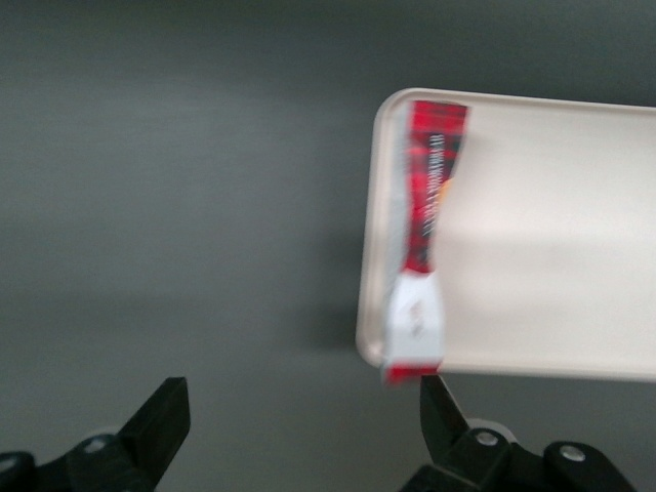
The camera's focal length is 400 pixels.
how far do the fingers have to go forward to get to the red cookie box near 424,205
[A] 113 mm
[B] 68 mm
[C] 188 mm
C
Homework: in the wrist camera image, how far above or below the gripper axis is the red cookie box near 424,205?
[A] up: 61 mm
[B] down: 61 mm
A
Does the red cookie box near 424,205 lie on the left-hand or right-hand side of the gripper?
[A] left
[B] right
B
